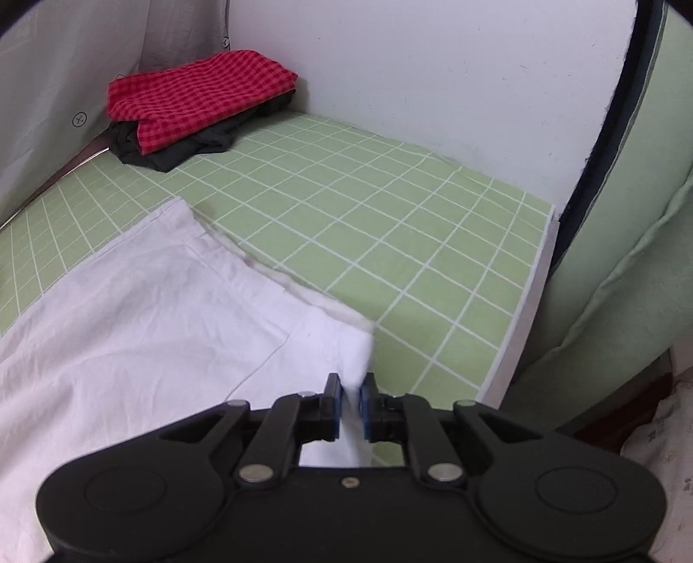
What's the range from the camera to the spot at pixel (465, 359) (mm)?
approximately 207 mm
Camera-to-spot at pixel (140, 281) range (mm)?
approximately 217 mm
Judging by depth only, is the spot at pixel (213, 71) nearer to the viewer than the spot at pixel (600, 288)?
no
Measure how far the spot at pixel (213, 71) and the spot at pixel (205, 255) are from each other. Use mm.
approximately 377 mm
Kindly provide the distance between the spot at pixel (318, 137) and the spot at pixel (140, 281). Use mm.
approximately 310 mm
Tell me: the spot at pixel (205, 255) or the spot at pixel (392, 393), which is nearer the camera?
the spot at pixel (392, 393)
